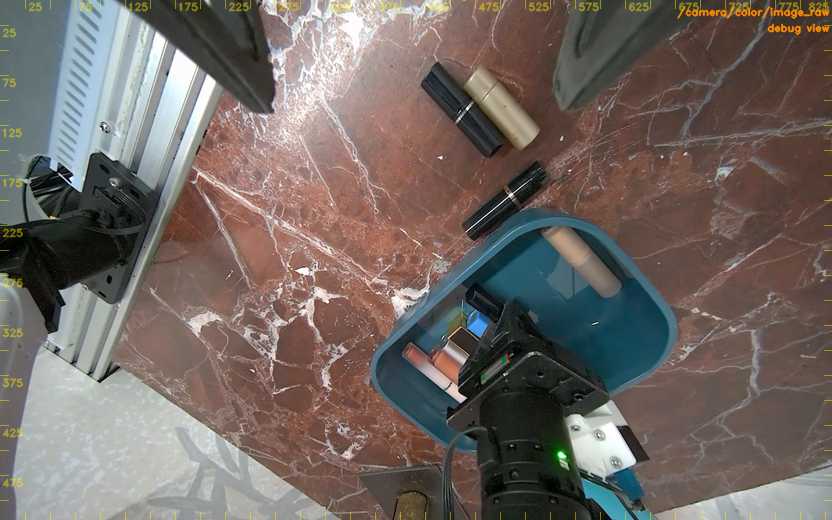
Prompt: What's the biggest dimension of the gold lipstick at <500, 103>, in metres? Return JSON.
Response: {"result_m": 0.064}

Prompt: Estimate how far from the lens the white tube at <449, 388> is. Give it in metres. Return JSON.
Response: {"result_m": 0.342}

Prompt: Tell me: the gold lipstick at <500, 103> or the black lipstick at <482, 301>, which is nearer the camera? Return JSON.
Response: {"result": "gold lipstick"}

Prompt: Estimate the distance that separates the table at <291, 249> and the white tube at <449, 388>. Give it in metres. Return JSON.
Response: {"result_m": 0.233}

